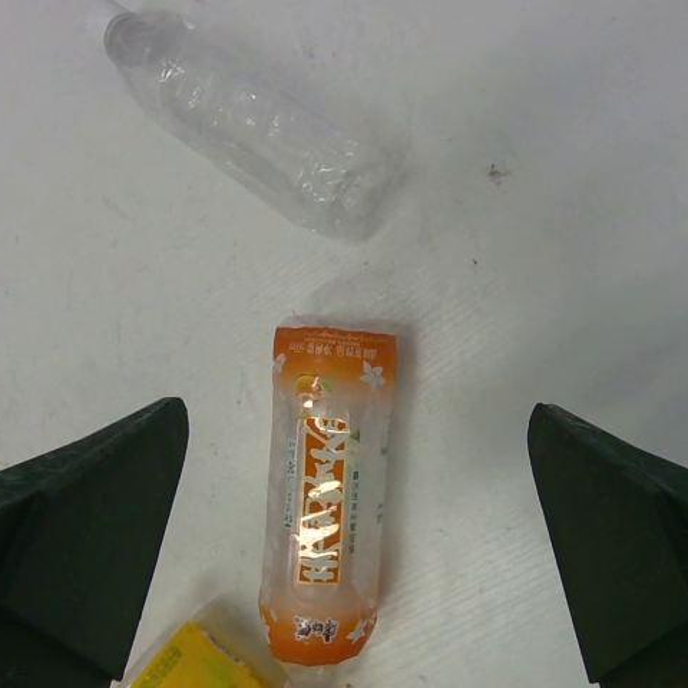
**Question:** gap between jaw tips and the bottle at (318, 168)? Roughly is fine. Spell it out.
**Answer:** two hundred thirty-two millimetres

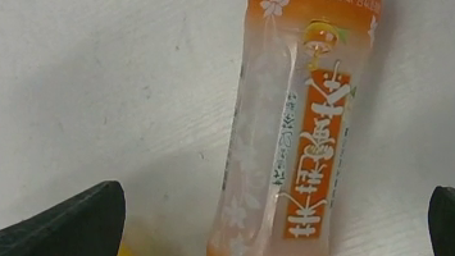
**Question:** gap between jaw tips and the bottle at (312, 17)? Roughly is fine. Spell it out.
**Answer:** ninety-nine millimetres

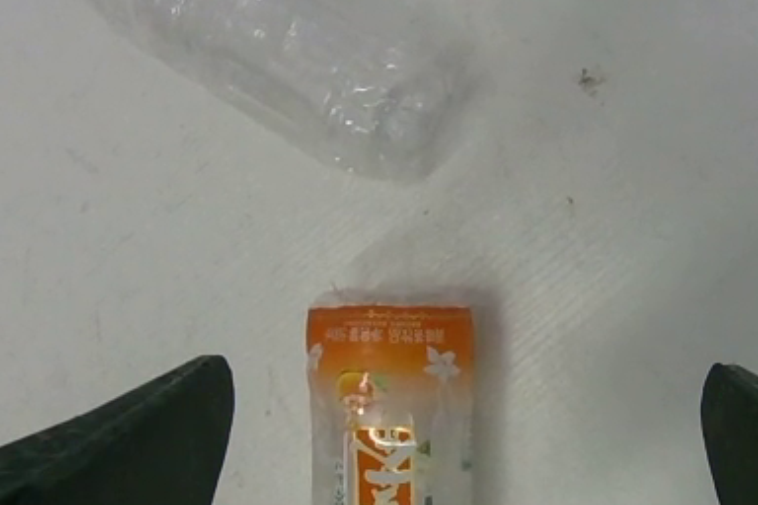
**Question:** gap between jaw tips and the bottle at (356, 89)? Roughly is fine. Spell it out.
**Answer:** two hundred thirty-four millimetres

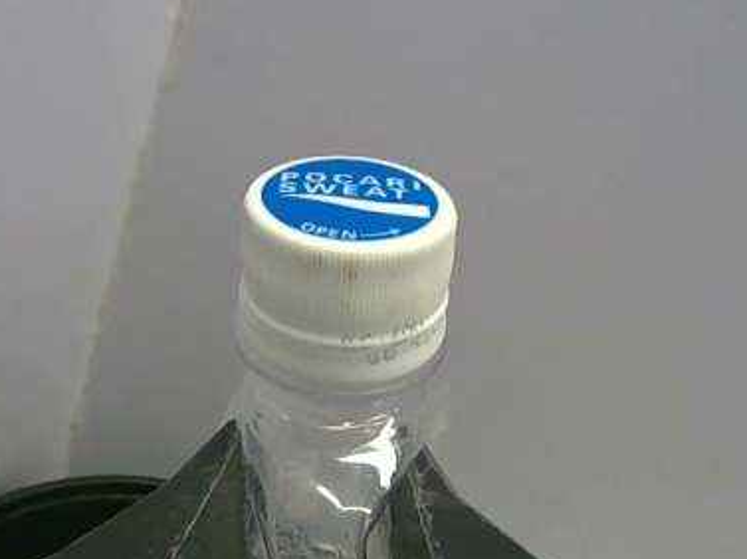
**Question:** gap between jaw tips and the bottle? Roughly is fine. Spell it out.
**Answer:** fifty-seven millimetres

